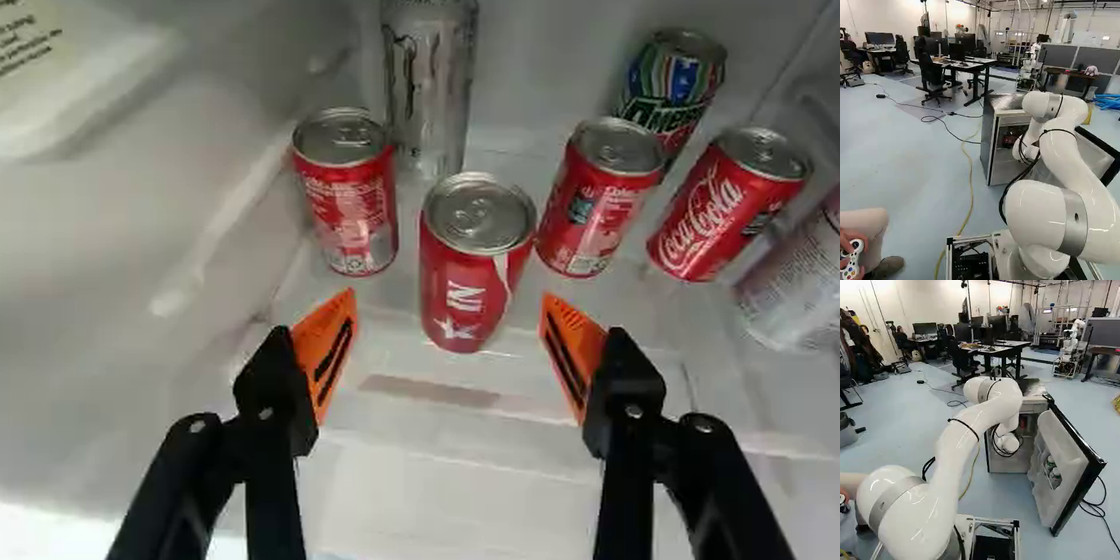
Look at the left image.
> How wide is the red can at (466, 292) from the gripper's point of view, in centimeters? No need to be exact. Digits only.
5
> Depth of the red can at (466, 292) from the viewer, in centimeters? No need to be exact. Digits only.
19
> dist the green-blue can at (670, 87) to the tall silver can at (429, 71), in centimeters? No need to be exact. Digits only.
18
